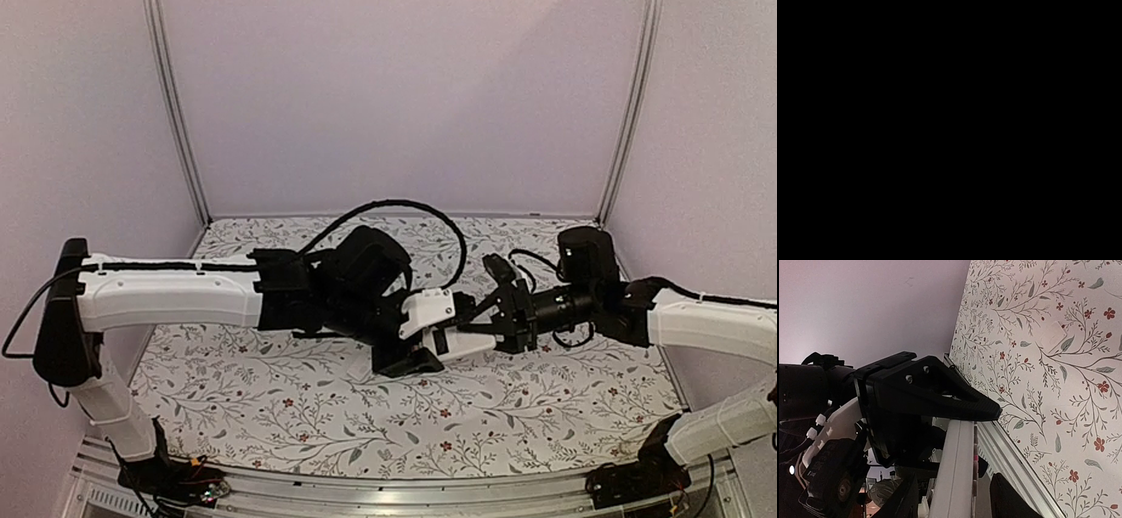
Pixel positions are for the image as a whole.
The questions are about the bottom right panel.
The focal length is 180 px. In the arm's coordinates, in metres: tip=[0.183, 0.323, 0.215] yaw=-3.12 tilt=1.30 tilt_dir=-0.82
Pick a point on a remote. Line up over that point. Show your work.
Remote: pixel (955, 475)
Going straight down, the gripper lands at: (1104, 449)
Offset right in the picture ≈ 0.014 m (as if seen from straight overhead; perspective puts the point's pixel left of the landing spot)
Offset up in the picture ≈ 0.006 m (as if seen from straight overhead; perspective puts the point's pixel below the landing spot)
Picture right, in the arm's axes = (cos(yaw), sin(yaw)) = (cos(-3.12), sin(-3.12)) = (-1.000, -0.022)
Picture up, in the arm's axes = (-sin(yaw), cos(yaw)) = (0.022, -1.000)
Move = offset right × picture right + offset up × picture up = 0.014 × (-1.000, -0.022) + 0.006 × (0.022, -1.000) = (-0.014, -0.006) m
New position = tip + move = (0.183, 0.323) + (-0.014, -0.006) = (0.169, 0.317) m
Length of the move = √((-0.014)² + (-0.006)²) = 0.015 m
Already lined up (within 0.02 m)? 0.015 < 0.02, so yes
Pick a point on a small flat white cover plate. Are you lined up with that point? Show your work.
Small flat white cover plate: pixel (1055, 335)
Going straight down, the gripper lands at: (1104, 449)
Offset right in the picture ≈ -0.030 m
Offset up in the picture ≈ 0.183 m
Picture right, in the arm's axes = (cos(yaw), sin(yaw)) = (cos(-3.12), sin(-3.12)) = (-1.000, -0.022)
Picture up, in the arm's axes = (-sin(yaw), cos(yaw)) = (0.022, -1.000)
Move = offset right × picture right + offset up × picture up = -0.030 × (-1.000, -0.022) + 0.183 × (0.022, -1.000) = (0.034, -0.182) m
New position = tip + move = (0.183, 0.323) + (0.034, -0.182) = (0.217, 0.141) m
Length of the move = √(0.034² + (-0.182)²) = 0.185 m
Lined up (within 0.02 m)? 0.185 ≥ 0.02, so no
